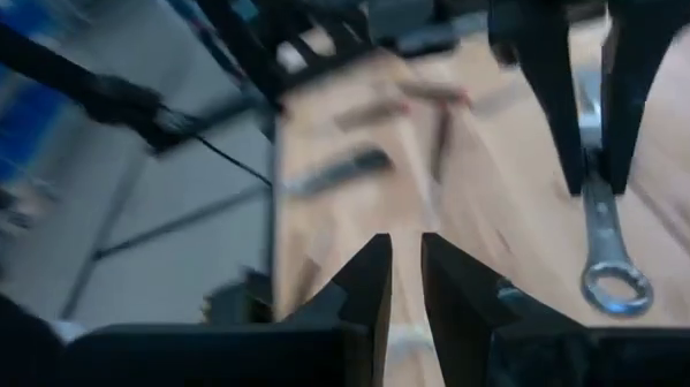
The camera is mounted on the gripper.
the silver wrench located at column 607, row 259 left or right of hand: right
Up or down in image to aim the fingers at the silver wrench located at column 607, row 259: down
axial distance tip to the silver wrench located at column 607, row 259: 1.0 centimeters
